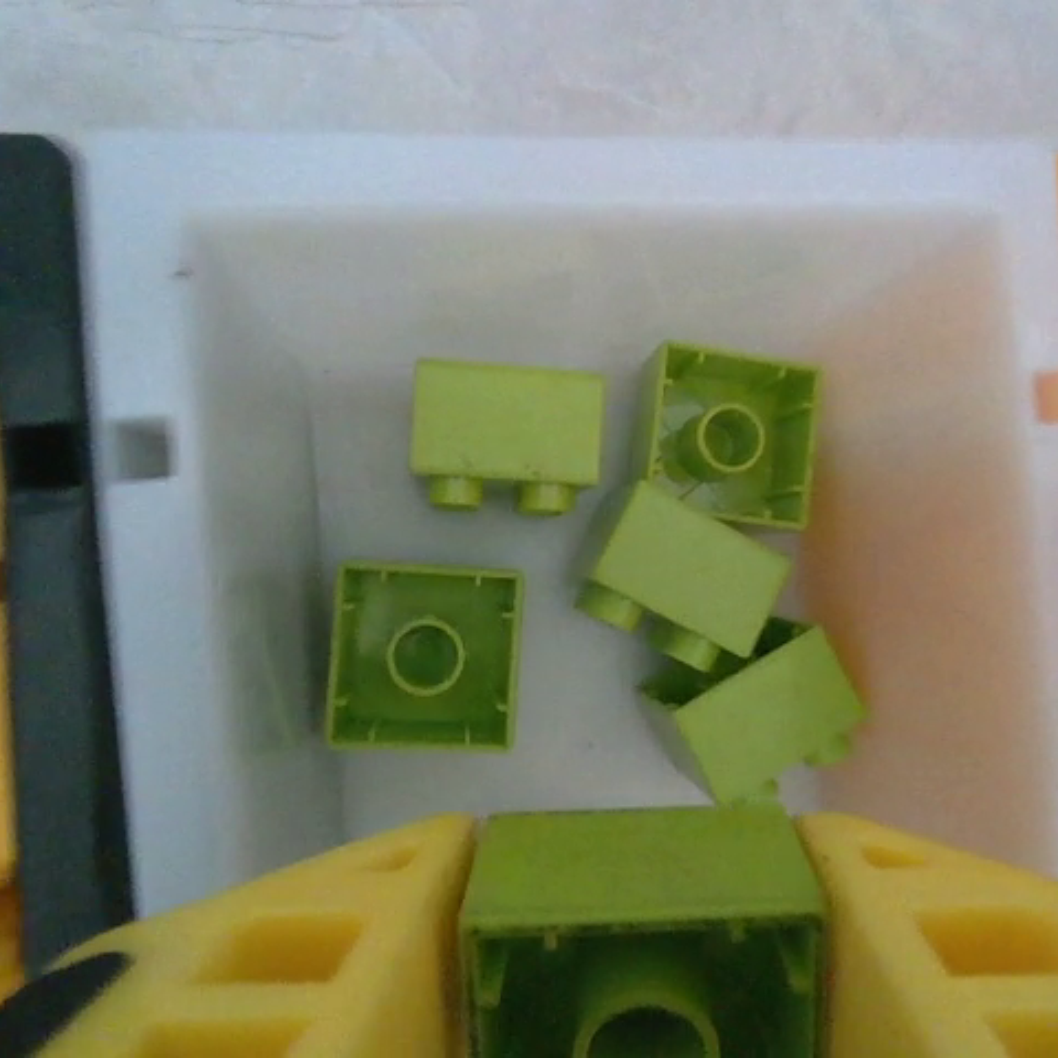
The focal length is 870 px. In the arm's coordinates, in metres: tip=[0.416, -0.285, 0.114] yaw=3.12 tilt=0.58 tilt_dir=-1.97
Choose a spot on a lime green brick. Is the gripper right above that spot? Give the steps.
Lime green brick: pixel (642, 882)
Spot straight below the gripper: (636, 859)
Gap right in the image ≈ -0.003 m
Gap up in the image ≈ 0.003 m
Image right, in the arm's axes = (cos(yaw), sin(yaw)) = (cos(3.12), sin(3.12)) = (-1.000, 0.022)
Image up, in the arm's axes = (-sin(yaw), cos(yaw)) = (-0.022, -1.000)
Move = gap right * image right + gap up * image up = -0.003 * (-1.000, 0.022) + 0.003 * (-0.022, -1.000) = (0.003, -0.003) m
Target = tip + move = (0.416, -0.285) + (0.003, -0.003) = (0.419, -0.288) m
Length of the move = sqrt(0.003^2 + (-0.003)^2) = 0.004 m
Lined up (within 0.02 m)? 0.004 < 0.02, so yes
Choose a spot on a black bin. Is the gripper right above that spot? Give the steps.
Black bin: pixel (25, 331)
Spot straight below the gripper: (636, 859)
Gap right in the image ≈ -0.062 m
Gap up in the image ≈ 0.056 m
Image right, in the arm's axes = (cos(yaw), sin(yaw)) = (cos(3.12), sin(3.12)) = (-1.000, 0.022)
Image up, in the arm's axes = (-sin(yaw), cos(yaw)) = (-0.022, -1.000)
Move = gap right * image right + gap up * image up = -0.062 * (-1.000, 0.022) + 0.056 * (-0.022, -1.000) = (0.061, -0.057) m
Target = tip + move = (0.416, -0.285) + (0.061, -0.057) = (0.477, -0.342) m
Length of the move = sqrt(0.061^2 + (-0.057)^2) = 0.083 m
Lined up (within 0.02 m)? 0.083 >= 0.02, so no
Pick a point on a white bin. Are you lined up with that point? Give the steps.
White bin: pixel (576, 177)
Spot straight below the gripper: (636, 859)
Gap right in the image ≈ -0.006 m
Gap up in the image ≈ 0.077 m
Image right, in the arm's axes = (cos(yaw), sin(yaw)) = (cos(3.12), sin(3.12)) = (-1.000, 0.022)
Image up, in the arm's axes = (-sin(yaw), cos(yaw)) = (-0.022, -1.000)
Move = gap right * image right + gap up * image up = -0.006 * (-1.000, 0.022) + 0.077 * (-0.022, -1.000) = (0.004, -0.077) m
Target = tip + move = (0.416, -0.285) + (0.004, -0.077) = (0.420, -0.362) m
Length of the move = sqrt(0.004^2 + (-0.077)^2) = 0.077 m
Lined up (within 0.02 m)? 0.077 >= 0.02, so no
